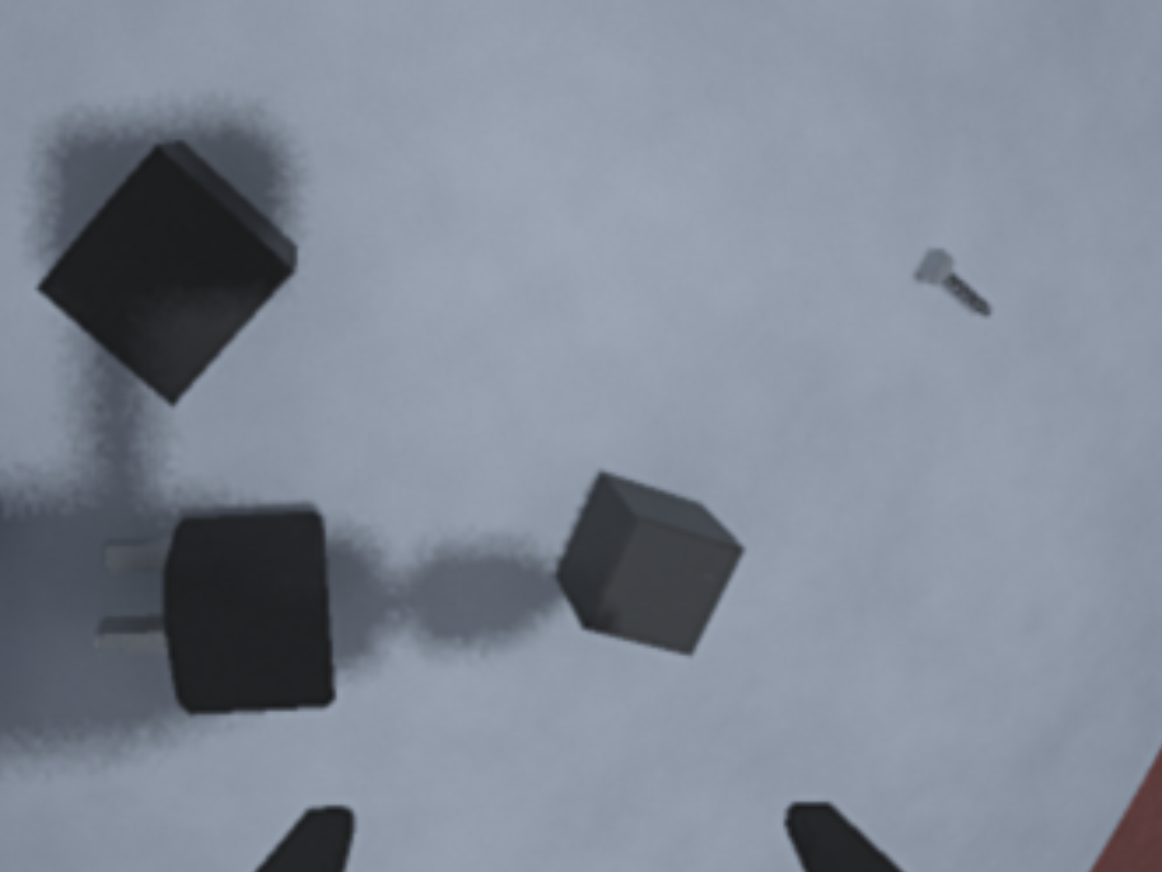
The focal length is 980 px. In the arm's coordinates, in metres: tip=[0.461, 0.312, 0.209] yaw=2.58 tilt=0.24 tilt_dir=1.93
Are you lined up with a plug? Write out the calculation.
Plug: pixel (236, 611)
Going straight down, the gripper lands at: (459, 523)
Error right in the picture: about -0.052 m
Error up in the picture: about 0.002 m
Picture right, in the arm's axes = (cos(yaw), sin(yaw)) = (cos(2.58), sin(2.58)) = (-0.846, 0.533)
Picture up, in the arm's axes = (-sin(yaw), cos(yaw)) = (-0.533, -0.846)
Move = error right * picture right + error up * picture up = -0.052 * (-0.846, 0.533) + 0.002 * (-0.533, -0.846) = (0.043, -0.029) m
Target = tip + move = (0.461, 0.312) + (0.043, -0.029) = (0.504, 0.283) m
Length of the move = sqrt(0.043^2 + (-0.029)^2) = 0.052 m
Lined up (within 0.02 m)? 0.052 >= 0.02, so no
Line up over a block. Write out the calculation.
Block: pixel (645, 565)
Going straight down, the gripper lands at: (459, 523)
Error right in the picture: about 0.038 m
Error up in the picture: about 0.000 m
Picture right, in the arm's axes = (cos(yaw), sin(yaw)) = (cos(2.58), sin(2.58)) = (-0.846, 0.533)
Picture up, in the arm's axes = (-sin(yaw), cos(yaw)) = (-0.533, -0.846)
Move = error right * picture right + error up * picture up = 0.038 * (-0.846, 0.533) + 0.000 * (-0.533, -0.846) = (-0.032, 0.020) m
Target = tip + move = (0.461, 0.312) + (-0.032, 0.020) = (0.429, 0.332) m
Length of the move = sqrt((-0.032)^2 + 0.020^2) = 0.038 m
Lined up before the move (within 0.02 m)? 0.038 >= 0.02, so no
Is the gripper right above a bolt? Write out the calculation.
Bolt: pixel (957, 285)
Going straight down, the gripper lands at: (459, 523)
Error right in the picture: about 0.131 m
Error up in the picture: about 0.061 m
Picture right, in the arm's axes = (cos(yaw), sin(yaw)) = (cos(2.58), sin(2.58)) = (-0.846, 0.533)
Picture up, in the arm's axes = (-sin(yaw), cos(yaw)) = (-0.533, -0.846)
Move = error right * picture right + error up * picture up = 0.131 * (-0.846, 0.533) + 0.061 * (-0.533, -0.846) = (-0.143, 0.018) m
Target = tip + move = (0.461, 0.312) + (-0.143, 0.018) = (0.318, 0.330) m
Length of the move = sqrt((-0.143)^2 + 0.018^2) = 0.144 m
Lined up (within 0.02 m)? 0.144 >= 0.02, so no
